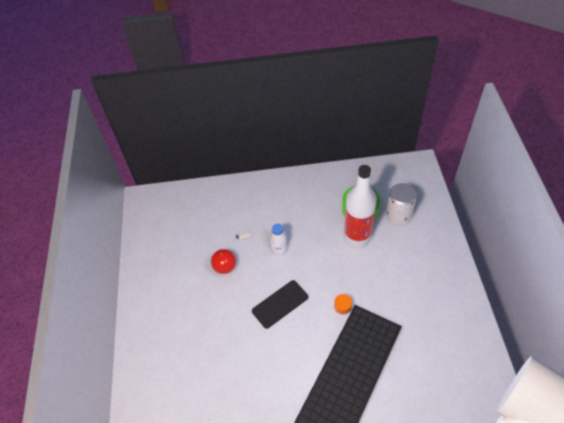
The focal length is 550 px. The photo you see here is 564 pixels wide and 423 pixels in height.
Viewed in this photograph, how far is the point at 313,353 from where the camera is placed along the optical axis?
1371mm

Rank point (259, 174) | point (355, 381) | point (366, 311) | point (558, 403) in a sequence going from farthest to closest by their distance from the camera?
point (259, 174), point (366, 311), point (355, 381), point (558, 403)

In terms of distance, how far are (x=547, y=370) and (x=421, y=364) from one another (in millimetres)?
598

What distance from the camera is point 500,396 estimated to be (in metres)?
1.288

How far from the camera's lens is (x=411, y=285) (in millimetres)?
1465

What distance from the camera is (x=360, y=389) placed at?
4.267 feet

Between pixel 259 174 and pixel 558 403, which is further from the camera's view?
pixel 259 174

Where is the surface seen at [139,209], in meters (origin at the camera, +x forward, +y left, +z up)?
(1.657, 0.427, 0.007)

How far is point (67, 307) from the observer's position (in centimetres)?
112.9

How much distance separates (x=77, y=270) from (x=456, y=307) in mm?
929

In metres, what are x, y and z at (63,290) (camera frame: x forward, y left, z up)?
(1.122, 0.443, -0.160)

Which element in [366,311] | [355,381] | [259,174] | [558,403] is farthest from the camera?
[259,174]

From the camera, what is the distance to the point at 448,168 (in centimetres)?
262.2

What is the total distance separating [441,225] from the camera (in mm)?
1569

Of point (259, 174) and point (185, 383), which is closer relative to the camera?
point (185, 383)

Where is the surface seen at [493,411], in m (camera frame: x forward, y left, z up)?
(1.270, -0.488, -0.459)

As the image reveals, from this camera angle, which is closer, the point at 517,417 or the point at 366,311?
the point at 517,417

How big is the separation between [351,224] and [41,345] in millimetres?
794

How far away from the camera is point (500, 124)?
1.481 meters

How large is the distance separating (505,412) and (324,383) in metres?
0.596

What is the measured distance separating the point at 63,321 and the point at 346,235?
758 millimetres

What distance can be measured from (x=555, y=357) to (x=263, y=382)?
28.06 inches

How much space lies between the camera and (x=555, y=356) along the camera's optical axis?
4.395 feet
